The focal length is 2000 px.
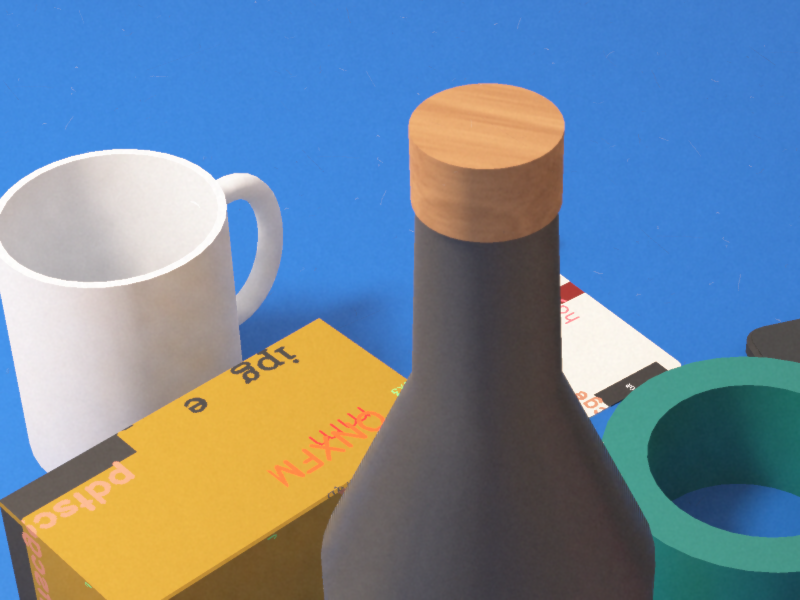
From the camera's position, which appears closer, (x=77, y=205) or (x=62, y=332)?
(x=62, y=332)

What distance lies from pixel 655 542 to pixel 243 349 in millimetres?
222

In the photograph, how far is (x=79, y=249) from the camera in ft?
2.51

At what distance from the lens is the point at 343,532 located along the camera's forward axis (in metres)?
0.44

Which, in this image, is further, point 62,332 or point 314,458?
point 62,332

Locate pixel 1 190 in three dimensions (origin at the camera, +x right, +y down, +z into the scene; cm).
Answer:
(-18.0, -4.9, 90.0)

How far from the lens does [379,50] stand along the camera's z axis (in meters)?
0.99

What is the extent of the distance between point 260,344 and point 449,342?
1.358 ft

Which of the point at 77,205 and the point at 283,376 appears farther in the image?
the point at 77,205

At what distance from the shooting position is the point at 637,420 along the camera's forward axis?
0.69m

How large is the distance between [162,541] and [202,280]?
4.68 inches

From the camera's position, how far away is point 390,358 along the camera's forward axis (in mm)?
799

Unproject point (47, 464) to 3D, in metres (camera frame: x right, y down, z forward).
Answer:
(-0.132, 0.062, 0.748)

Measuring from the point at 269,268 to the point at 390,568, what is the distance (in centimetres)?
36.8

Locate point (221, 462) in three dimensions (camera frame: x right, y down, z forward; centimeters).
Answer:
(-5.7, 5.2, 64.1)

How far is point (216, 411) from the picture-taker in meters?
0.66

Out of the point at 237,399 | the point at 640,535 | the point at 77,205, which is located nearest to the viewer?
the point at 640,535

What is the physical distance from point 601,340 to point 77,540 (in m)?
0.27

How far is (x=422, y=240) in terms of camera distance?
393 millimetres

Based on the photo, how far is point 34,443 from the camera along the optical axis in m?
0.75

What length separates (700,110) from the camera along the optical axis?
935 mm

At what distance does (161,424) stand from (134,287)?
0.05m

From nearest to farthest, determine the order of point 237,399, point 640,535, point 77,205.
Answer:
point 640,535 < point 237,399 < point 77,205
